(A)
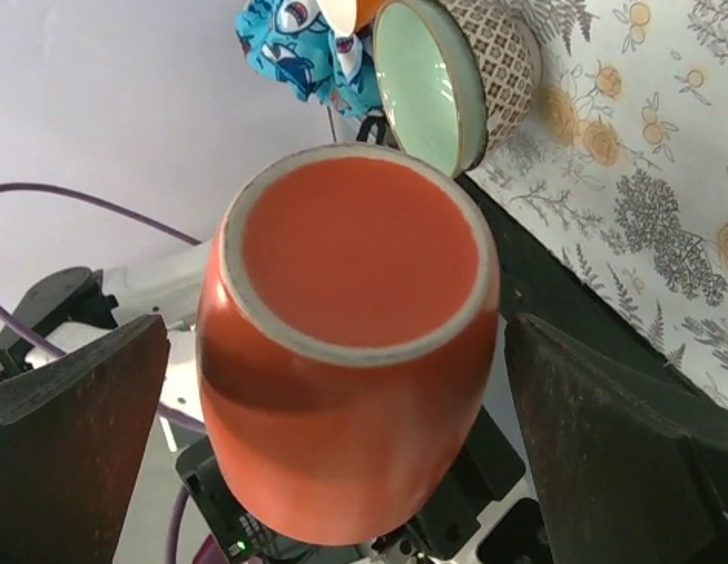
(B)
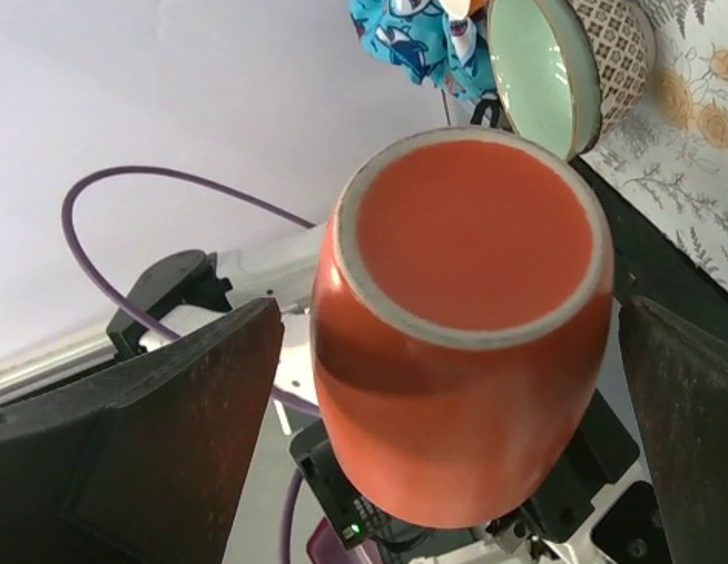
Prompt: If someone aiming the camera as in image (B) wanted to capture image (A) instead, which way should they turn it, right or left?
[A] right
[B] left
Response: A

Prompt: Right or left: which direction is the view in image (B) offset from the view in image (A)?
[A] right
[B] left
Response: B

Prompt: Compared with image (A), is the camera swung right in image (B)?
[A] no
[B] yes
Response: A

